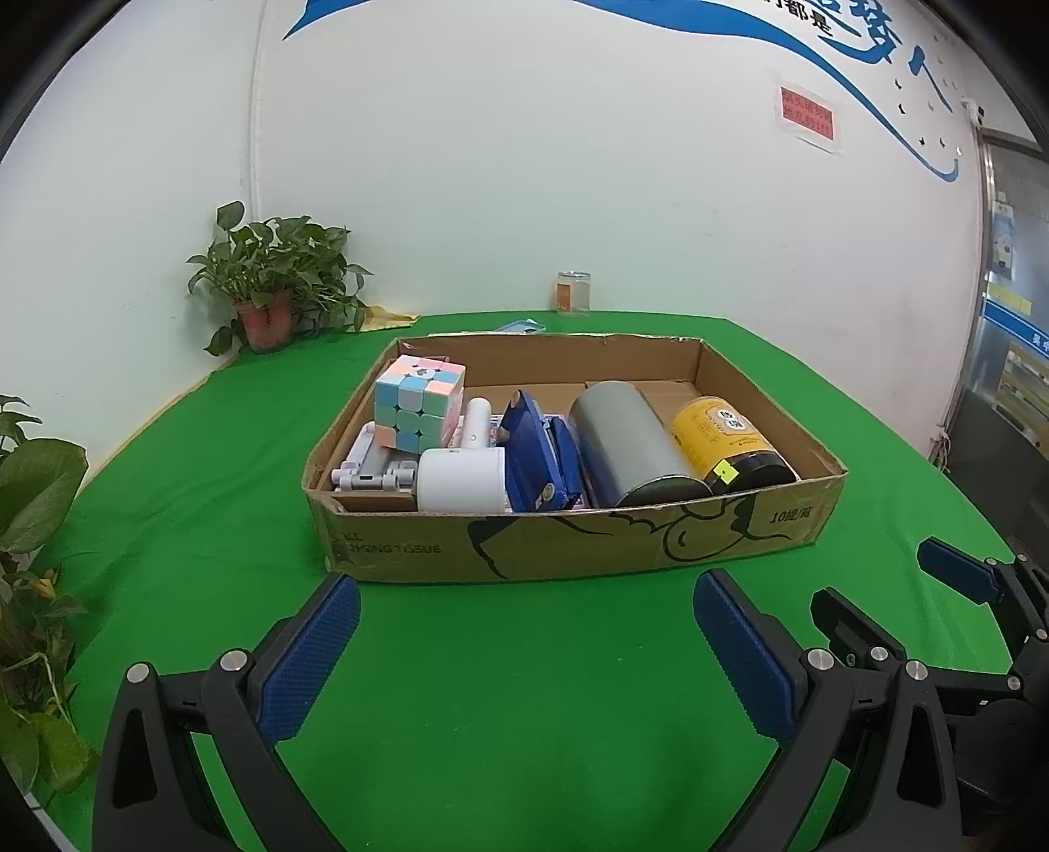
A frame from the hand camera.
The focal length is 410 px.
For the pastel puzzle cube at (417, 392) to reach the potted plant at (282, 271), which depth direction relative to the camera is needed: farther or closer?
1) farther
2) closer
1)
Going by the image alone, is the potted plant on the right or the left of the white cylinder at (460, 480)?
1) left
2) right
1)
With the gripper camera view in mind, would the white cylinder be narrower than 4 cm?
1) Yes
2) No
2)
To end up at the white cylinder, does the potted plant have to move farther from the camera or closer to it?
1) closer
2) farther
1)
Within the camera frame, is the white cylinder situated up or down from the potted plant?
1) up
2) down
2)
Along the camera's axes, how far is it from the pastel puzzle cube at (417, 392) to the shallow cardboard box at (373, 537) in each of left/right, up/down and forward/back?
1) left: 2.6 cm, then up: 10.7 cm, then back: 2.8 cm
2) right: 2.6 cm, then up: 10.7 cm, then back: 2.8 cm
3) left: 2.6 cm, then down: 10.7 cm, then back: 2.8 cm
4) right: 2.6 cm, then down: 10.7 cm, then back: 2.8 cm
3)
